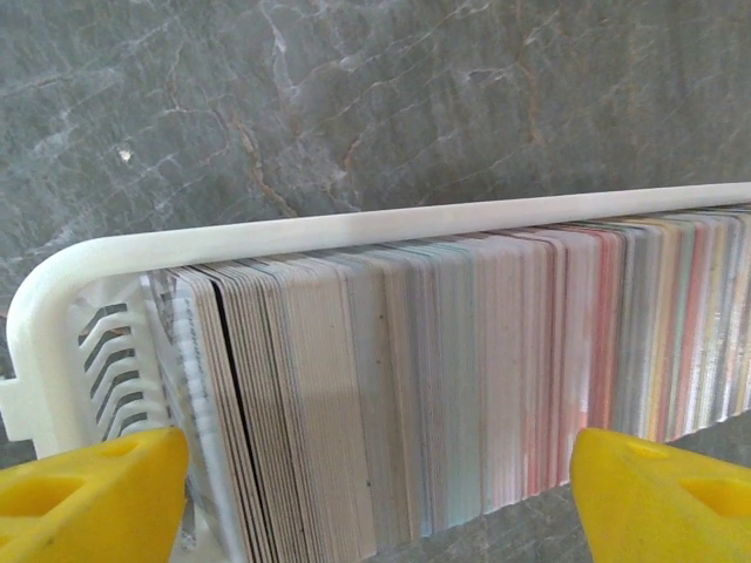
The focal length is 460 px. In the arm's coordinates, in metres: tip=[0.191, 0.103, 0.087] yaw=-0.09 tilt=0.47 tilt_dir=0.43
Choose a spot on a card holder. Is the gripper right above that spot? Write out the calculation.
Card holder: pixel (352, 225)
Spot straight below the gripper: (348, 405)
Gap right in the picture ≈ 0.007 m
Gap up in the picture ≈ 0.042 m
Picture right, in the arm's axes = (cos(yaw), sin(yaw)) = (cos(-0.09), sin(-0.09)) = (0.996, -0.090)
Picture up, in the arm's axes = (-sin(yaw), cos(yaw)) = (0.090, 0.996)
Move = gap right × picture right + gap up × picture up = 0.007 × (0.996, -0.090) + 0.042 × (0.090, 0.996) = (0.011, 0.041) m
New position = tip + move = (0.191, 0.103) + (0.011, 0.041) = (0.202, 0.144) m
Length of the move = √(0.011² + 0.041²) = 0.042 m
Lined up (within 0.02 m)? 0.042 ≥ 0.02, so no
